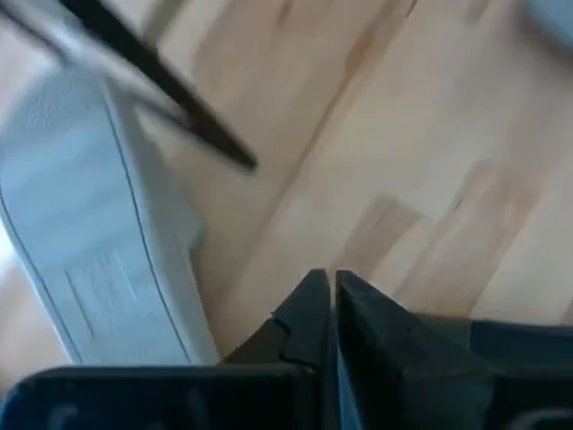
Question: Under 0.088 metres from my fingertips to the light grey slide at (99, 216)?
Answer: no

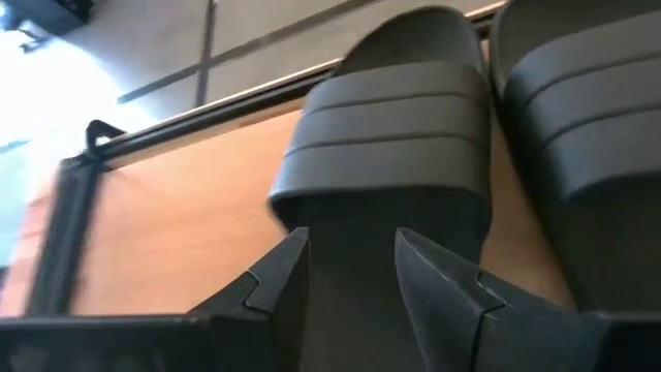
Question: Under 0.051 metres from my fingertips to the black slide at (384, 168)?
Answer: yes

